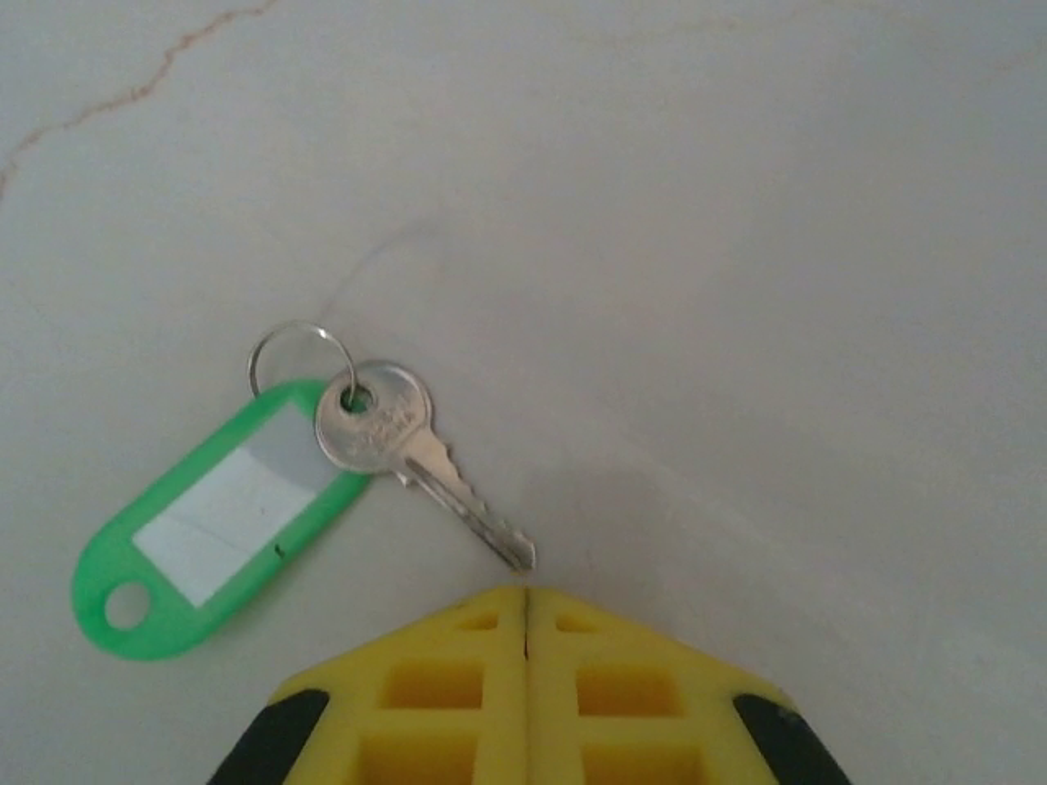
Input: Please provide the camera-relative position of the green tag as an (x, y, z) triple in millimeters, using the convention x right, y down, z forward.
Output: (-46, 21, 96)
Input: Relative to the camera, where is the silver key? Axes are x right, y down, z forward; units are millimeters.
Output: (-20, 7, 100)
